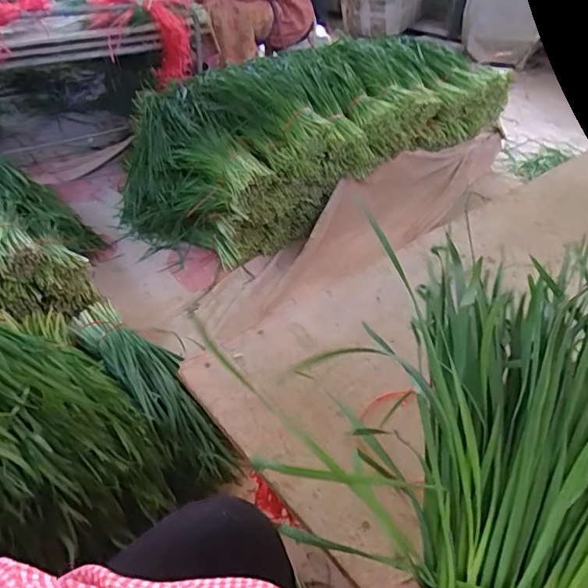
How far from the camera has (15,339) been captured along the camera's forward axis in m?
0.737

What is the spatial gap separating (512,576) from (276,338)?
15.07 inches

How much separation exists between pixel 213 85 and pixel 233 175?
0.318 metres

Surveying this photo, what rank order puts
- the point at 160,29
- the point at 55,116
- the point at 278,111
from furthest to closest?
the point at 55,116 > the point at 160,29 > the point at 278,111

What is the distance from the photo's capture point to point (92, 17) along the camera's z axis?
1400 mm

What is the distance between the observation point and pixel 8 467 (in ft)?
1.856

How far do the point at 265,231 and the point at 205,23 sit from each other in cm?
85.0

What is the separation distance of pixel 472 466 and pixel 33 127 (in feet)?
7.612

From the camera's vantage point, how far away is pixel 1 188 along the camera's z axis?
1.189m

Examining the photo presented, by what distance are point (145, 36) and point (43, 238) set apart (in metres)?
0.843

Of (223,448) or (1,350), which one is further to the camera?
(223,448)

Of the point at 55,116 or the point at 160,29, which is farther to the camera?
the point at 55,116

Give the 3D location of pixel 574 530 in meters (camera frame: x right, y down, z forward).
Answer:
(0.154, 0.130, 0.270)

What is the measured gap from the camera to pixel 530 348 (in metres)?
0.337

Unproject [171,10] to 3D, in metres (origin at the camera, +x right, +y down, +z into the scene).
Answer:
(-0.384, -0.887, 1.541)

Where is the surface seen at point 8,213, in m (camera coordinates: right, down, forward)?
(-0.653, -0.185, 1.127)

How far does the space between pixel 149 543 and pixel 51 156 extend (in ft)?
5.674

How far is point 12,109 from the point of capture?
2072 mm

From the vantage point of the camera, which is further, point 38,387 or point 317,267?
point 317,267

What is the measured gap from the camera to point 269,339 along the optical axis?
605 millimetres

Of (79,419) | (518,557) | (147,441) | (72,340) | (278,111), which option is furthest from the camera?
(278,111)

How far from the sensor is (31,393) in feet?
2.104

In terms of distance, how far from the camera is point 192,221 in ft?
4.320
